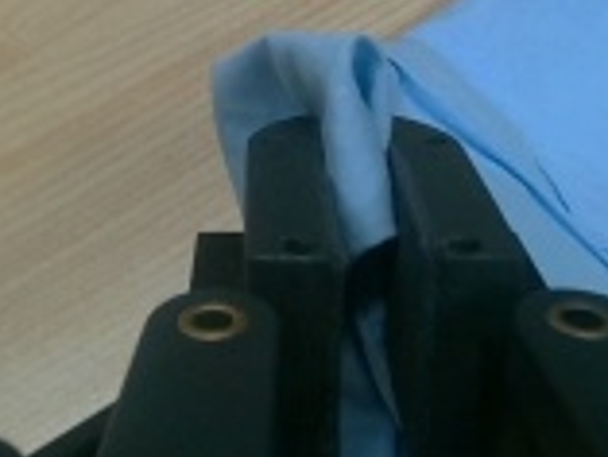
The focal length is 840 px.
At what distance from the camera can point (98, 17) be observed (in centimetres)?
20.4

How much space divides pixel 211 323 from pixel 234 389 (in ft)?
0.038

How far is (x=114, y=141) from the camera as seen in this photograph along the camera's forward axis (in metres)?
0.191

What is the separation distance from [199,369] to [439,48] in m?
0.147

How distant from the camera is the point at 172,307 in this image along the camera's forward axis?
7.6 cm

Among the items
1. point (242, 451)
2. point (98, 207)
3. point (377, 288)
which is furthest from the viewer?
point (98, 207)

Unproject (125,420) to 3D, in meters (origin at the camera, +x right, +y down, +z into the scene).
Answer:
(-0.013, 0.014, 0.061)

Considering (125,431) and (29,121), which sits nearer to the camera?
(125,431)

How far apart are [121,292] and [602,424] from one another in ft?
0.426

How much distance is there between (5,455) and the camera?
0.201 feet

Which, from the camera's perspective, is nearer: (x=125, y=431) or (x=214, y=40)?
(x=125, y=431)

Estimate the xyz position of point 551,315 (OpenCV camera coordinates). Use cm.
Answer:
(2.1, 0.7, 7.4)

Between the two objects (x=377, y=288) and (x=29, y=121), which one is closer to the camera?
(x=377, y=288)

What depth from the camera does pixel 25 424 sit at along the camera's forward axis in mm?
165

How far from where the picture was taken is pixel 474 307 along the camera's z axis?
0.256 feet

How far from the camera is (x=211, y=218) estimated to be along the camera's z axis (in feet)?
0.606

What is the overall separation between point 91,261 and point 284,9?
0.080 metres

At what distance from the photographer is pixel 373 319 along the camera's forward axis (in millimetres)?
97

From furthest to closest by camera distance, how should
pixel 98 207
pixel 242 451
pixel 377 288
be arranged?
1. pixel 98 207
2. pixel 377 288
3. pixel 242 451

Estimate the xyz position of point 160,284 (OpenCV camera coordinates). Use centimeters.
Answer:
(-3.0, 1.2, 17.8)

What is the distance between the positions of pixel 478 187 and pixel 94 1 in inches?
5.74

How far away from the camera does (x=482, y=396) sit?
0.264ft

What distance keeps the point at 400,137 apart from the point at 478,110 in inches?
3.55
